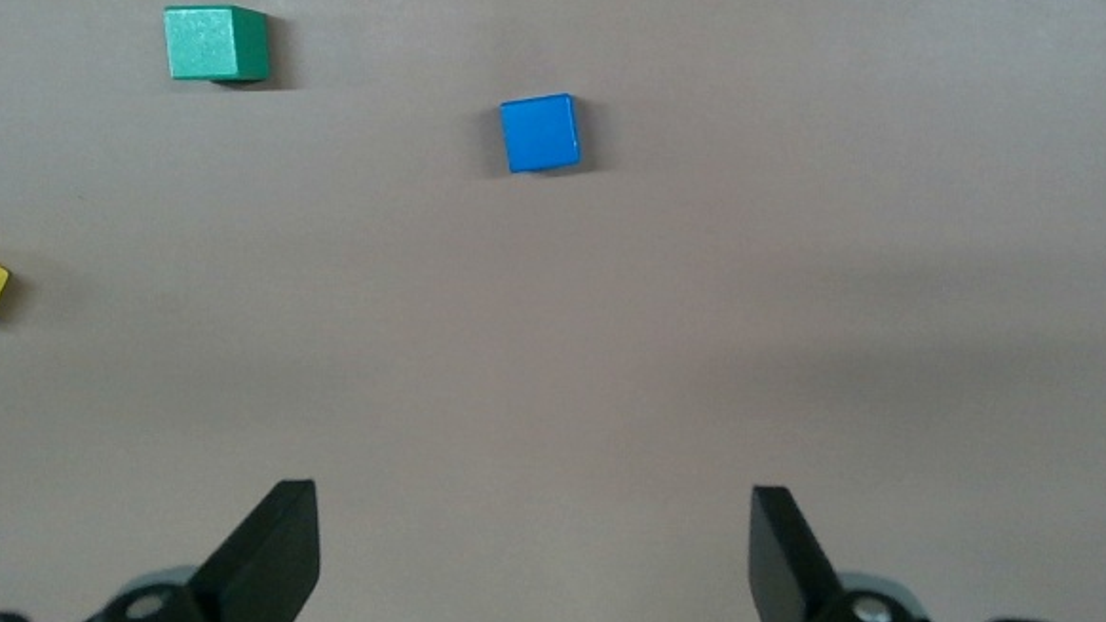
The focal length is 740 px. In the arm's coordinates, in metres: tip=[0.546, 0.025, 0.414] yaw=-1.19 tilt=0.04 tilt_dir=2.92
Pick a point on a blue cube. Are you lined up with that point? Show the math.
Blue cube: pixel (542, 134)
Going straight down, the gripper lands at: (583, 230)
Offset right in the image ≈ -0.027 m
Offset up in the image ≈ 0.075 m
Image right, in the arm's axes = (cos(yaw), sin(yaw)) = (cos(-1.19), sin(-1.19)) = (0.372, -0.928)
Image up, in the arm's axes = (-sin(yaw), cos(yaw)) = (0.928, 0.372)
Move = offset right · image right + offset up · image up = -0.027 · (0.372, -0.928) + 0.075 · (0.928, 0.372) = (0.060, 0.053) m
New position = tip + move = (0.546, 0.025) + (0.060, 0.053) = (0.606, 0.078) m
Length of the move = √(0.060² + 0.053²) = 0.080 m
Lined up (within 0.02 m)? 0.080 ≥ 0.02, so no
